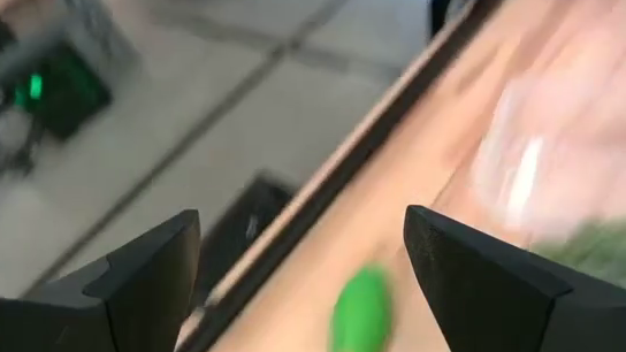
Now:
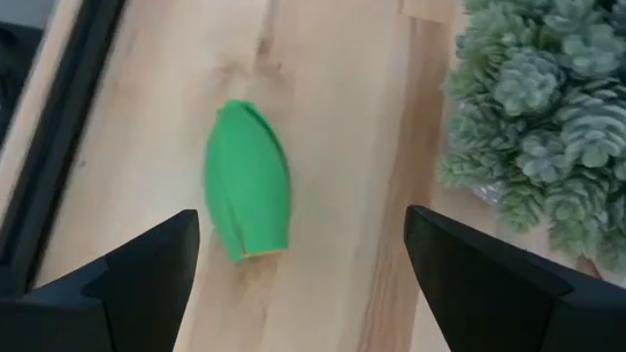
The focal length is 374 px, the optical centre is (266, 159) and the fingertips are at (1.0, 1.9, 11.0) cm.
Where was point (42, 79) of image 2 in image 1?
[280, 222]
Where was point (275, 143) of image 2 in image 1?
[381, 305]
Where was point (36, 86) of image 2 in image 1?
[276, 225]
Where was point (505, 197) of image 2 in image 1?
out of view
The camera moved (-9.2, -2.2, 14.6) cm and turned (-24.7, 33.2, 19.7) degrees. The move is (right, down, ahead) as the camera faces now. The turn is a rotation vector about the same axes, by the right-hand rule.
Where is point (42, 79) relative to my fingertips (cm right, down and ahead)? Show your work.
Same point in image 1: (280, 222)
Lens distortion: small
Without the rotation = (280, 222) rotated by (24.7, -33.2, -19.7) degrees = (34, 87)
Parallax in x = 34 − 42 = -8 px, too small to triangulate
Estimated depth ≈ 23.3 cm
Right of the camera = (x − centre x) × depth ÷ focal length = (42 − 266) × 23.3 ÷ 374 = -14.0 cm
Down from the camera = (y − centre y) × depth ÷ focal length = (79 − 159) × 23.3 ÷ 374 = -5.0 cm
From the fingertips = (right, down, depth) − fingertips = (-14.0, -5.0, 23.3) − (1.0, 1.9, 11.0) = (-15.0, -6.9, 12.3) cm
Between the fingers? no
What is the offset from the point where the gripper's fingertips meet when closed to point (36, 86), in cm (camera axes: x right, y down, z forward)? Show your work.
Same point in image 1: (276, 225)
Lens distortion: small
Without the rotation = (276, 225) rotated by (24.7, -33.2, -19.7) degrees = (30, 92)
Parallax in x = 30 − 36 = -6 px, too small to triangulate
Estimated depth ≈ 23.3 cm
Right of the camera ≈ -14.5 cm
Down from the camera ≈ -4.6 cm
From the fingertips = (right, down, depth) − fingertips = (-14.5, -4.6, 23.3) − (1.0, 1.9, 11.0) = (-15.5, -6.5, 12.3) cm
Between the fingers? no
